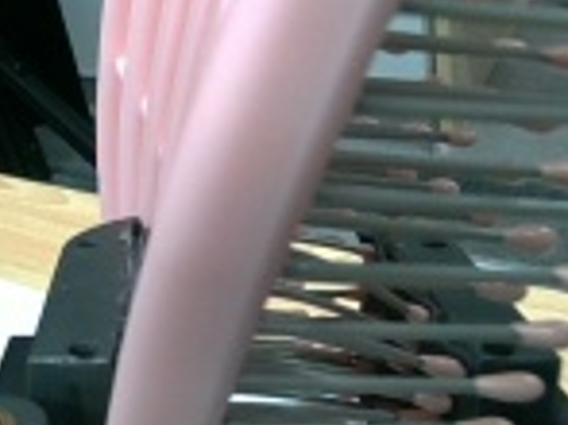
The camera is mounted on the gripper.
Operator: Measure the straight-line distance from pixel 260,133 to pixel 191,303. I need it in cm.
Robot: Best guess: 1.3 centimetres.
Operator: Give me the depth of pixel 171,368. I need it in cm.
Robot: The depth is 5.8 centimetres.
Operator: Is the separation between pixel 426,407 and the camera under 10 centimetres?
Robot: Yes
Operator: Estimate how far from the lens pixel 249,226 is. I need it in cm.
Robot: Looks like 5.3 centimetres.
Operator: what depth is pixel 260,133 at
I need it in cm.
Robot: About 5.1 centimetres.
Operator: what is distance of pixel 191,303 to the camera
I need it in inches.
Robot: The depth is 2.2 inches.
